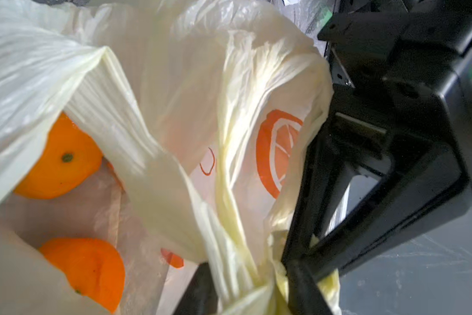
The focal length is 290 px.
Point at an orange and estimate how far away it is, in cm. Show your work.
Position in the image: (87, 258)
Endpoints: (65, 237), (121, 297)
Span in the image = √((121 − 65)² + (297 − 237)²) = 82 px
Physical span ≈ 6.4 cm
Depth = focal length × physical span ÷ span in the image = 290 × 6.4 ÷ 82 = 22.6 cm
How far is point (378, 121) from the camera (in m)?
0.121
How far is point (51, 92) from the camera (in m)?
0.083
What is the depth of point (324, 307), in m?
0.072
